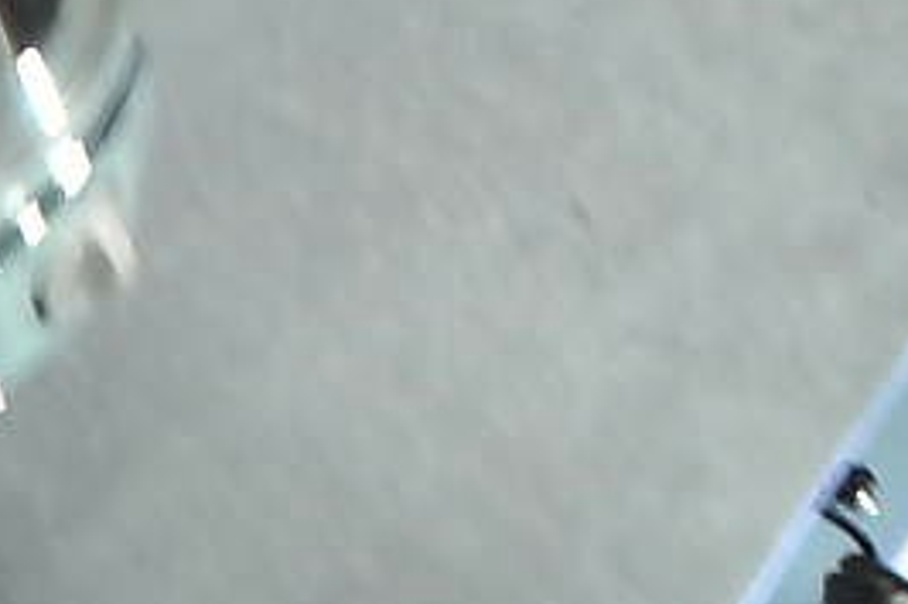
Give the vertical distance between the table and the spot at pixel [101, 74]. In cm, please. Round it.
About 13 centimeters.
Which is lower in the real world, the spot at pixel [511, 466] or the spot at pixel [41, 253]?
The spot at pixel [511, 466].
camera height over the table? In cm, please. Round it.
About 45 centimeters.
